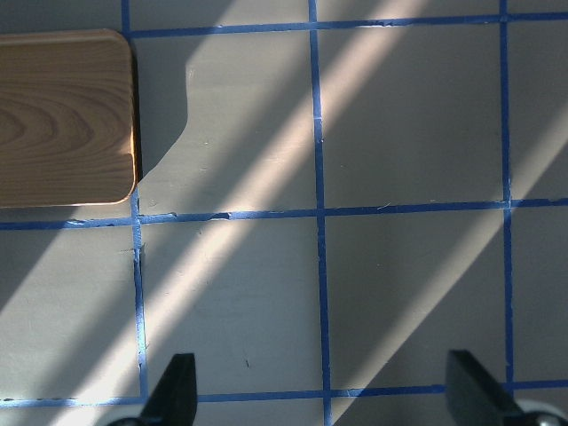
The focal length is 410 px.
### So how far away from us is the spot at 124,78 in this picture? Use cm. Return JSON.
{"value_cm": 52.7}

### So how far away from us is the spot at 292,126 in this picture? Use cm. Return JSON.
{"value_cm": 53.3}

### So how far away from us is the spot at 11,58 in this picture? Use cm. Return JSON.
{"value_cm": 53.0}

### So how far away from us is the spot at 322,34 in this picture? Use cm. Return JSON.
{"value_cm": 52.9}

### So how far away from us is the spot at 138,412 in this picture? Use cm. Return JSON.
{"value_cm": 54.6}

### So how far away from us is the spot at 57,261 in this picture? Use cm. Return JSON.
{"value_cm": 54.1}

